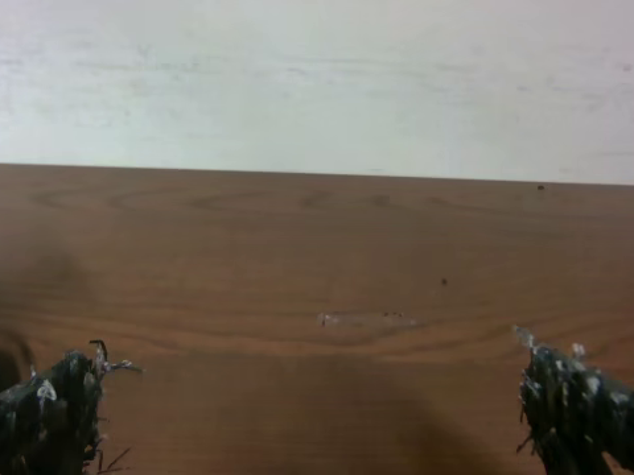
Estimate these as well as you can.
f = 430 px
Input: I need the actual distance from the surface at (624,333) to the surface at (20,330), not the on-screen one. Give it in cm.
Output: 49.5cm
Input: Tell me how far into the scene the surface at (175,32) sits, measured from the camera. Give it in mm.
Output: 522mm
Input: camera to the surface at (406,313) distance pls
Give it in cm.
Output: 37.5cm
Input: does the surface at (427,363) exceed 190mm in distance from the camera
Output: Yes
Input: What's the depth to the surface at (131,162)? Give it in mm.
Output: 606mm
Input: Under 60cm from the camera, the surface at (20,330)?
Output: Yes
